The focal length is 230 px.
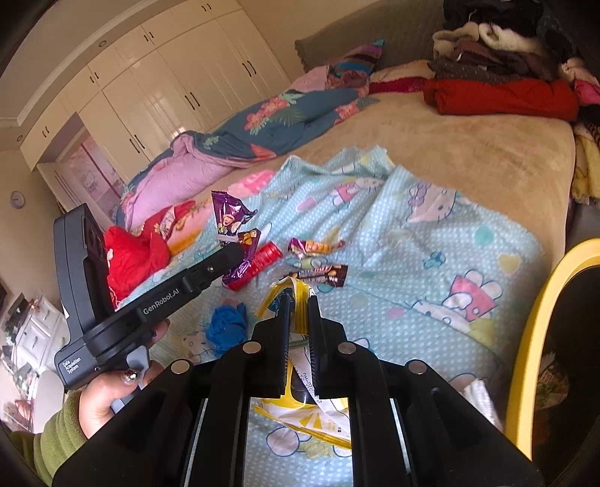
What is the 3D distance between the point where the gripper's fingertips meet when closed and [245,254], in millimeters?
86

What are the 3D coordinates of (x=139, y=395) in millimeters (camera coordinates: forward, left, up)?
(49, 52, -48)

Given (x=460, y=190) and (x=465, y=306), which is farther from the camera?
(x=460, y=190)

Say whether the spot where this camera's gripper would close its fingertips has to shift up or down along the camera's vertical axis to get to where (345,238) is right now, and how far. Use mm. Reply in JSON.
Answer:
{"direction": "up", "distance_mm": 47}

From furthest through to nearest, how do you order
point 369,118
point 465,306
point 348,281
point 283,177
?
point 369,118
point 283,177
point 348,281
point 465,306

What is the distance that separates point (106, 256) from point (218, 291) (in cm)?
19.2

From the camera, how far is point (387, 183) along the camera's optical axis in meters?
0.304

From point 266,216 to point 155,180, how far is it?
957 millimetres

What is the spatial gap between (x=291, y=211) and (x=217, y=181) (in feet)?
2.596

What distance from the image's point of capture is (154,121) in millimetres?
1947

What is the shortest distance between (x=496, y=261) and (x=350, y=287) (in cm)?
16.5

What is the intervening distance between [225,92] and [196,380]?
294.2 centimetres

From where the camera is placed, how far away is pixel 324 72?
3.533ft

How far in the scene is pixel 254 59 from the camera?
6.940ft

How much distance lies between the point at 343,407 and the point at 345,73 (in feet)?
4.245

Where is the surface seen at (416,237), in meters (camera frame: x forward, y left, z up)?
(0.235, -0.132, 0.010)

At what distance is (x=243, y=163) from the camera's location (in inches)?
35.02

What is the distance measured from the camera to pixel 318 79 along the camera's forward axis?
1.054 m

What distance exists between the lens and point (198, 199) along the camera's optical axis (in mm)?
1002

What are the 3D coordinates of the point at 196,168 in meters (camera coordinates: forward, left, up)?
(1.019, 0.509, 0.385)

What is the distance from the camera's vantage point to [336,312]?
0.763 feet

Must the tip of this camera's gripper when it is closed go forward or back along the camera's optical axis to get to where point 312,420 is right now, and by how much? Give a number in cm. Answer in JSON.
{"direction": "back", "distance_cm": 2.6}

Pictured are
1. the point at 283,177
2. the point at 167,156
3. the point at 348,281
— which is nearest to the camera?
the point at 348,281

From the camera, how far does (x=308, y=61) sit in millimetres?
1605

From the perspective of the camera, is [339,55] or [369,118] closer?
[369,118]

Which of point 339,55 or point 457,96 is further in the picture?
point 339,55

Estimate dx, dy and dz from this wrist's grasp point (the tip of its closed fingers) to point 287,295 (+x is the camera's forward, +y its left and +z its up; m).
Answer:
(-0.008, 0.007, 0.010)
